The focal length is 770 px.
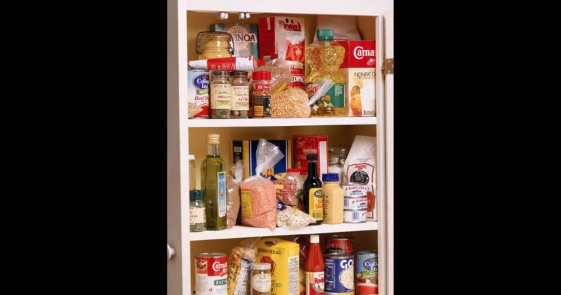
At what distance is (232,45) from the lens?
3004 millimetres

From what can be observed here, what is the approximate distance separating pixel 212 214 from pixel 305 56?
79cm

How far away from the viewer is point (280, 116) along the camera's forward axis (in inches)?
116

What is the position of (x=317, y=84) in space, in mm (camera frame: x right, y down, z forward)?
(146, -246, 3027)

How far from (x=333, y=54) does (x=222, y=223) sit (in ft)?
2.64

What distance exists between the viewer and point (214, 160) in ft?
9.35

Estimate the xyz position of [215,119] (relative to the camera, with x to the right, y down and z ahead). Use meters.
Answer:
(-0.24, -0.10, 2.82)

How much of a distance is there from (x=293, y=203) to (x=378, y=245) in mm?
381

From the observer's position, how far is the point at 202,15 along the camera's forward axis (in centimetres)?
311

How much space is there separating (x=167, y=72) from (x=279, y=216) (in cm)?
69

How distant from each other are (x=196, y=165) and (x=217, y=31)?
55 cm

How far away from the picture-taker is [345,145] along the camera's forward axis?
10.8 feet

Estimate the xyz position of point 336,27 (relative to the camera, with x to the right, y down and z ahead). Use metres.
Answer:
(0.23, -0.50, 3.18)

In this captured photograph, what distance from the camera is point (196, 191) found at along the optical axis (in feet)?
9.25

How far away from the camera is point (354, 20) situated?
3223 mm

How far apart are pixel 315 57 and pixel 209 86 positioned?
1.60 ft

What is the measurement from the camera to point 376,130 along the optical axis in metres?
3.05

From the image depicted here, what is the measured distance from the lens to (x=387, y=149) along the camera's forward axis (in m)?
3.01
